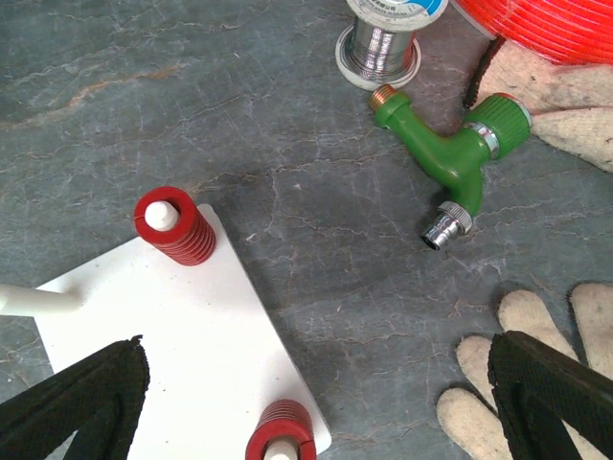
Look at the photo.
Tell me how to nudge the arm so it's aiming right at the white base plate at pixel (x=220, y=361).
(A) 5.0 centimeters left, 9.0 centimeters down
(B) 5.0 centimeters right, 9.0 centimeters up
(C) 5.0 centimeters left, 9.0 centimeters up
(D) 5.0 centimeters right, 9.0 centimeters down
(A) 5.0 centimeters left, 9.0 centimeters down
Gripper needs to go left or right to reach the solder spool at pixel (x=377, y=52)?
(A) left
(B) right
(B) right
which direction should the robot hand go, and how much, to face the green tap at pixel (x=499, y=125) straight on
(A) 11.8 centimeters left, 2.6 centimeters down
(B) 11.8 centimeters left, 2.6 centimeters up
(C) 11.8 centimeters right, 2.6 centimeters up
(D) 11.8 centimeters right, 2.6 centimeters down
(C) 11.8 centimeters right, 2.6 centimeters up
